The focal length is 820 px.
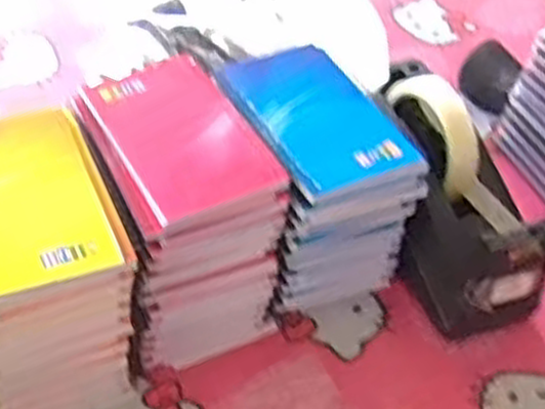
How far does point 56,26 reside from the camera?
31.37 inches

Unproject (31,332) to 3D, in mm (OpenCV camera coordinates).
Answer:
(-134, 71, 443)

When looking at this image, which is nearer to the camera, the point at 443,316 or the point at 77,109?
the point at 77,109

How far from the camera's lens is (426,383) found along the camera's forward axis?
1.843ft

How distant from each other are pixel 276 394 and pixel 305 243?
0.344ft

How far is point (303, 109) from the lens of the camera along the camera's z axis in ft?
1.746

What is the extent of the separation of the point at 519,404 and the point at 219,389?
0.655ft

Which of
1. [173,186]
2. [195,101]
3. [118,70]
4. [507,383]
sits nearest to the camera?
[173,186]

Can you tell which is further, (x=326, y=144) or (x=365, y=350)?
(x=365, y=350)

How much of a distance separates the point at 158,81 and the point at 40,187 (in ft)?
0.393

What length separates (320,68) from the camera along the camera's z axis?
0.571m

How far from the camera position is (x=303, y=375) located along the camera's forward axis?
55.6cm

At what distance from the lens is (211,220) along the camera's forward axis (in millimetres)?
466

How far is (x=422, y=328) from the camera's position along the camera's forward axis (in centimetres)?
59.6

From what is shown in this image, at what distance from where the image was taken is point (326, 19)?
24.45 inches

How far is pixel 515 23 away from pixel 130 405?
597 millimetres

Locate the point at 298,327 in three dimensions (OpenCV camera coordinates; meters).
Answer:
(0.018, 0.087, 0.584)

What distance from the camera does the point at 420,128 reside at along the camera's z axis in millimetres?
605

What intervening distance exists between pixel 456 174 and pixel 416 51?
0.308 meters

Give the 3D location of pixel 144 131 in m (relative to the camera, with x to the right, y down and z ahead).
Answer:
(-0.078, -0.045, 0.496)

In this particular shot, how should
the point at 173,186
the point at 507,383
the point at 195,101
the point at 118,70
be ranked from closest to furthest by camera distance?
the point at 173,186
the point at 195,101
the point at 507,383
the point at 118,70

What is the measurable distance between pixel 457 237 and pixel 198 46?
0.840 ft

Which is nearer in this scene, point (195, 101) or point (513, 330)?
point (195, 101)
